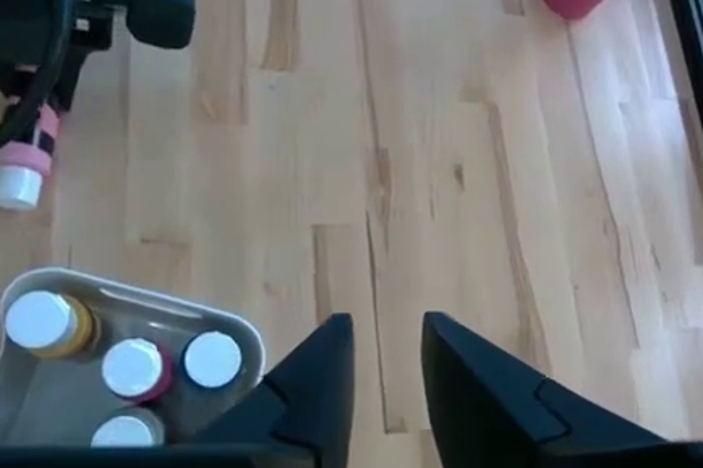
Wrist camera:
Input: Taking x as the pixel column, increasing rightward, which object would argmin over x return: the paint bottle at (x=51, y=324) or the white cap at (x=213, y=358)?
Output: the paint bottle
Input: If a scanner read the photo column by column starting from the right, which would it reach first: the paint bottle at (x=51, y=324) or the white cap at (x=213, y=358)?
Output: the white cap
